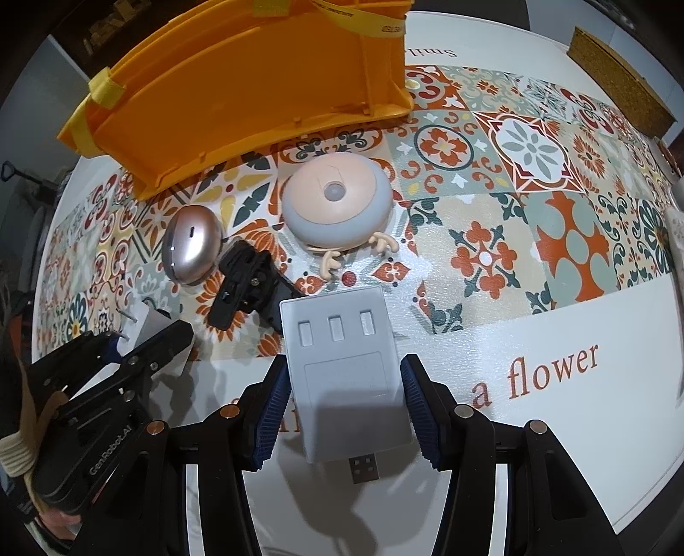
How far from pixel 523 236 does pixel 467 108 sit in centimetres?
14.2

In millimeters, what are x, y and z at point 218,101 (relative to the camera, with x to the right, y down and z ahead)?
(-95, -145, 140)

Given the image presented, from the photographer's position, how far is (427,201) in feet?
0.560

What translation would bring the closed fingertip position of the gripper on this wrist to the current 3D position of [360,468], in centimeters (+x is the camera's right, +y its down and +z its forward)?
(0.8, 7.2, 1.0)

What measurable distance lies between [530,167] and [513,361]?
0.534 feet

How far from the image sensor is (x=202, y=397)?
163mm

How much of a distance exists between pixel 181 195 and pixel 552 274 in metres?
0.327

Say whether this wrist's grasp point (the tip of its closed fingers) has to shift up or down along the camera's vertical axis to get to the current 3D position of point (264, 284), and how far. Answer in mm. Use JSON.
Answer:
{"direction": "up", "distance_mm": 42}

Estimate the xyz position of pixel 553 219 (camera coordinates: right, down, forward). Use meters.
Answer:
(0.163, -0.059, 0.153)

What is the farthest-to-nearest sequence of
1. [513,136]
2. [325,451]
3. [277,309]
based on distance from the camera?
[513,136] → [277,309] → [325,451]

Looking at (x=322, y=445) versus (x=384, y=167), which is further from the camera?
(x=384, y=167)

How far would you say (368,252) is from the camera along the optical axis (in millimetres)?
168

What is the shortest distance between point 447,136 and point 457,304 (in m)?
0.144

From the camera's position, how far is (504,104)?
0.607 ft

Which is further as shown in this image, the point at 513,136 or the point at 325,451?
the point at 513,136

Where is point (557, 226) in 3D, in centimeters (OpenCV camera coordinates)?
(16.5, -5.4, 15.2)

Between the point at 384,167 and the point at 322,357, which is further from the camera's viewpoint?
the point at 384,167

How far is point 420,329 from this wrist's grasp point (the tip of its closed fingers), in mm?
52

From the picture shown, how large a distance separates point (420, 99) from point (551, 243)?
0.583ft

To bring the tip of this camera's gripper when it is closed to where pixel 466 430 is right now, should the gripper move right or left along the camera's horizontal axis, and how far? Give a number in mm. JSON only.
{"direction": "right", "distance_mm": 34}

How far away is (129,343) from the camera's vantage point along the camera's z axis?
125 mm

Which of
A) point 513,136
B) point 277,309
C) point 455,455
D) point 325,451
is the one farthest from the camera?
point 513,136

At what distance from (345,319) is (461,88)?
273mm

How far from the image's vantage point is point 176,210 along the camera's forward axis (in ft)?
0.677

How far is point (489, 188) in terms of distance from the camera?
16.7 centimetres

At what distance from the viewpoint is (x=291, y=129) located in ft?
0.606

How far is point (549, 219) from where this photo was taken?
0.154 m
